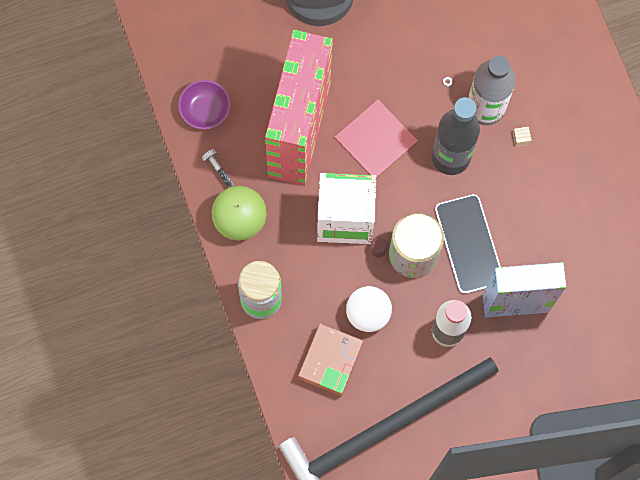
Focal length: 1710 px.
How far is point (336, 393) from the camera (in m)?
2.494
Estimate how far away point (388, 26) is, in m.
2.643
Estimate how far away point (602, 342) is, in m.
2.524
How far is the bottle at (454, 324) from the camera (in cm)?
243.5
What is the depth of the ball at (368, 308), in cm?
252.6
